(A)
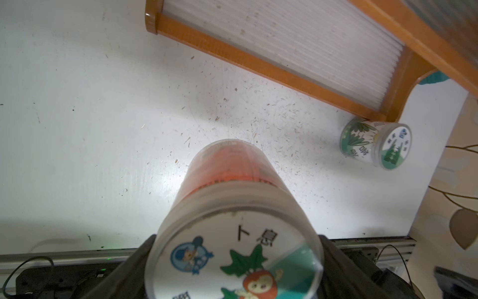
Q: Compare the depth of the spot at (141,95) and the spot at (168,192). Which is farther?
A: the spot at (168,192)
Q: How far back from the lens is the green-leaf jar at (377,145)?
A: 300 millimeters
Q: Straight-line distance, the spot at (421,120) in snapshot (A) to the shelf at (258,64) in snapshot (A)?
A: 490 millimeters
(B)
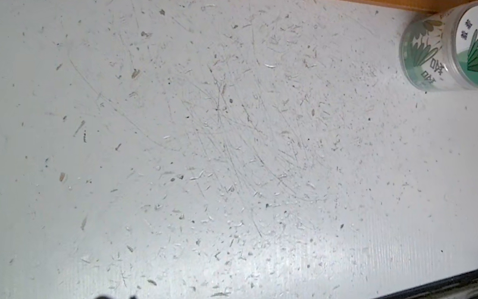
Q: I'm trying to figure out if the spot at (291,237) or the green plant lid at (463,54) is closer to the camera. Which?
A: the green plant lid at (463,54)
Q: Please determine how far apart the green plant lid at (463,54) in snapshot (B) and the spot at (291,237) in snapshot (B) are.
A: 238 millimeters
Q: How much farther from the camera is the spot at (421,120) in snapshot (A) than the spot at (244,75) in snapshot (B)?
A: 60 millimeters
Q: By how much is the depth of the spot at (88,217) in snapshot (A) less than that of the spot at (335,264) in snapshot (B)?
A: 168 millimeters
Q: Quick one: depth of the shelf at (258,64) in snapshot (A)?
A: 267 millimeters
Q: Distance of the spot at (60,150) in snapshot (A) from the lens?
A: 226 millimeters
